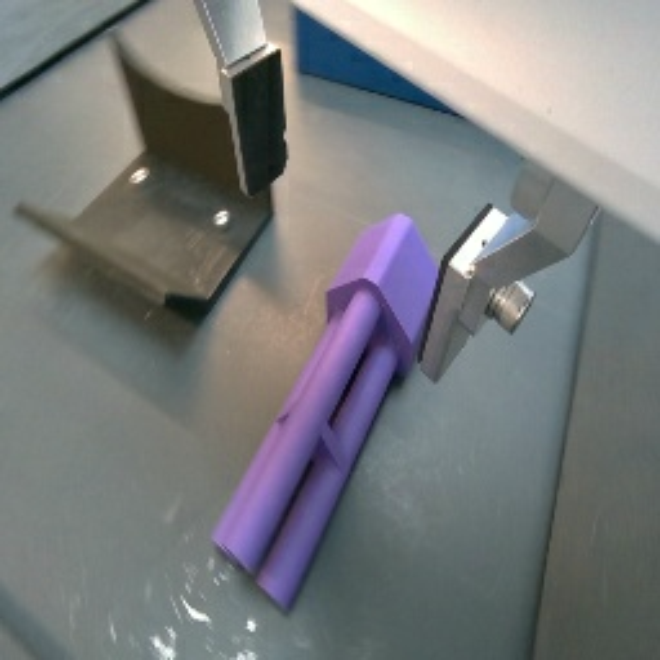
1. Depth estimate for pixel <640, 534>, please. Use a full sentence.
Measured from the camera, pixel <640, 534> is 6.1 inches away.
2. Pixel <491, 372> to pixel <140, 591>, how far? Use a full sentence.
A string stretched from pixel <491, 372> to pixel <140, 591> would measure 7.8 inches.
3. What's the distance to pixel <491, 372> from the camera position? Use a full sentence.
The z-distance from the camera to pixel <491, 372> is 9.1 inches.
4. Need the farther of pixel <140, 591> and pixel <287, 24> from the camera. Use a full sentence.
Given pixel <140, 591> and pixel <287, 24>, the farther one from the lens is pixel <287, 24>.
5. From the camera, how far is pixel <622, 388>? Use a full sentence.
The distance from the camera to pixel <622, 388> is 7.7 inches.
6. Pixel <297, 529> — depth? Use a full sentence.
The z-distance from the camera to pixel <297, 529> is 6.9 inches.
